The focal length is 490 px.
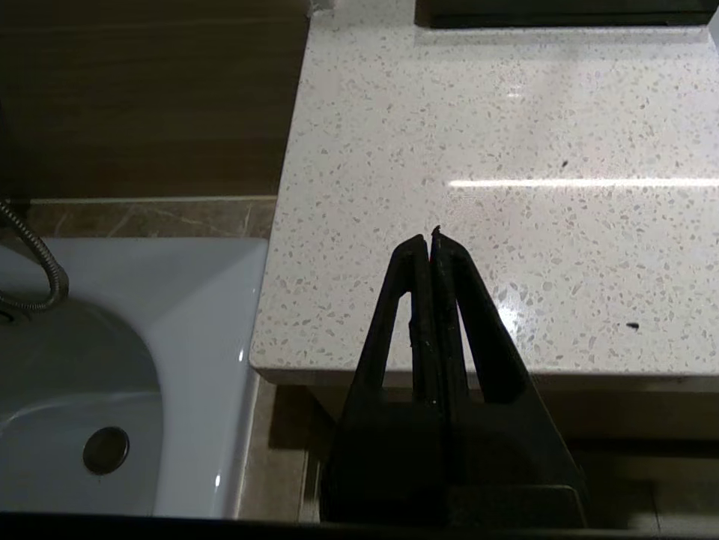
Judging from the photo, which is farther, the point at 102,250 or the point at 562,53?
the point at 102,250

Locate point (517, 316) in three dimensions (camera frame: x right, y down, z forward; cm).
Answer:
(8.8, 2.6, 27.0)

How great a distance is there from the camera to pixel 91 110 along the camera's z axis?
538mm

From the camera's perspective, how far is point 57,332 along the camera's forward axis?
2.036 feet

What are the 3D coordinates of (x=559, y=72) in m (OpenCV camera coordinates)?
(0.149, -0.148, 0.358)

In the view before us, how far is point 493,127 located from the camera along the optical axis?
339 mm

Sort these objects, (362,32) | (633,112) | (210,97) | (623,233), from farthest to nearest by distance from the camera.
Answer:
(210,97) > (362,32) > (633,112) > (623,233)

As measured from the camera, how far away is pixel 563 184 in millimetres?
308

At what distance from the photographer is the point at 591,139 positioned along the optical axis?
32.4 cm

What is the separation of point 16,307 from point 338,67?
47.7 cm

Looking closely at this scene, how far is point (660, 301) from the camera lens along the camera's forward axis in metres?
0.26

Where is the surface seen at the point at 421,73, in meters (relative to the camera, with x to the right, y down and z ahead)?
(0.047, -0.149, 0.370)

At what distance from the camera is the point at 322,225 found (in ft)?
1.03

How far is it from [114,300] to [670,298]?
543 millimetres

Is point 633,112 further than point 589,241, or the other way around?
point 633,112

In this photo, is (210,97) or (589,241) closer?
(589,241)

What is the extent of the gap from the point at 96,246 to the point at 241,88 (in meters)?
0.28

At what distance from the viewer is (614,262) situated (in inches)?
10.91

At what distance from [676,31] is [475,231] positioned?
0.25 meters

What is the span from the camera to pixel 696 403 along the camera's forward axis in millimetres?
285

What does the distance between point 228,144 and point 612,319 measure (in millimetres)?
450

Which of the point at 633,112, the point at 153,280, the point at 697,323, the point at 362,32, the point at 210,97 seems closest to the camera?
the point at 697,323

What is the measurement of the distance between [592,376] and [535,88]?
0.706 ft
